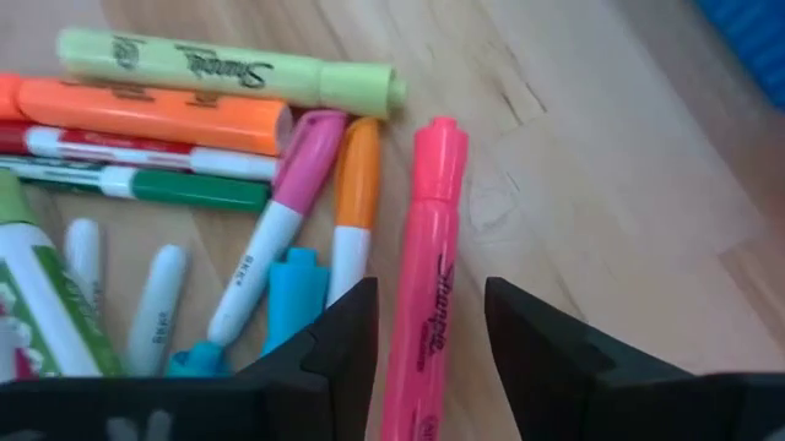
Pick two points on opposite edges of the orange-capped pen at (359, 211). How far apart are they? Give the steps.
Physical size ≈ 1.3 cm
Edge pixels: (336, 210), (376, 213)
Apparent size = sqrt((376 - 336)^2 + (213 - 210)^2) = 40 px
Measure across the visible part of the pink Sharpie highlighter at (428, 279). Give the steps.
Physical size ≈ 1.6 cm
Edge pixels: (400, 277), (452, 282)
Apparent size = sqrt((452 - 400)^2 + (282 - 277)^2) = 52 px
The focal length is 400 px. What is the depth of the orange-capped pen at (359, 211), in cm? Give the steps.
Distance = focal length * physical size / apparent size = 400 * 1.3 / 40 = 13.0 cm
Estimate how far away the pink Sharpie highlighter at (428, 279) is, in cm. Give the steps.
Distance = focal length * physical size / apparent size = 400 * 1.6 / 52 = 12.3 cm
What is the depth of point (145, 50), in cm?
13.5
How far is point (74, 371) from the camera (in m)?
0.107
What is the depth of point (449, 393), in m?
0.130
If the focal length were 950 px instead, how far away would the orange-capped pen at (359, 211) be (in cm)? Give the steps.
Distance = focal length * physical size / apparent size = 950 * 1.3 / 40 = 30.9 cm
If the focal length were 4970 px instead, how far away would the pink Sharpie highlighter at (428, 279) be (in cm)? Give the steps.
Distance = focal length * physical size / apparent size = 4970 * 1.6 / 52 = 152.9 cm
